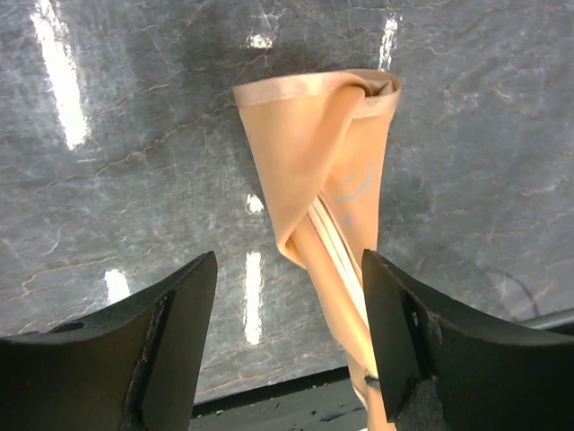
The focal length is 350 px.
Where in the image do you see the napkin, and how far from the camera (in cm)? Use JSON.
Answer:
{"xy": [313, 153], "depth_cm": 15.1}

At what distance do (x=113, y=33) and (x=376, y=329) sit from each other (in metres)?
0.15

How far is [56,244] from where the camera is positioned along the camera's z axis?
178 mm

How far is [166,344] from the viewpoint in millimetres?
90

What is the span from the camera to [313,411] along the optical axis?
35.8 cm

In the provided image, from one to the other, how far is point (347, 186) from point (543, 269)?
0.970 feet

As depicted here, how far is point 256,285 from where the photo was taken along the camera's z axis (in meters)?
0.24

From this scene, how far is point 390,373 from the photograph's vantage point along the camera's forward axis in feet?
0.36

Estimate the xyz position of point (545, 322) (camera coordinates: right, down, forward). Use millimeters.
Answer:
(313, 130, 428)

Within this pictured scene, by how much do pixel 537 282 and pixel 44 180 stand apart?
433 millimetres

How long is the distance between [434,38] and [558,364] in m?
0.18

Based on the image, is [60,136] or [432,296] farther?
[60,136]

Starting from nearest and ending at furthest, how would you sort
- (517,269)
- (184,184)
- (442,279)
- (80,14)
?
(80,14)
(184,184)
(442,279)
(517,269)

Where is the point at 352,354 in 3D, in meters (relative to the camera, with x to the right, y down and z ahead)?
(0.034, 0.078, 0.199)

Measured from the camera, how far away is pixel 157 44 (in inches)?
5.69

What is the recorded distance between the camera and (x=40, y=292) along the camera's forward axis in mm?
190

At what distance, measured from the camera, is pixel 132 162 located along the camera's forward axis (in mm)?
168

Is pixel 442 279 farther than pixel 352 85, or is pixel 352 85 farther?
pixel 442 279
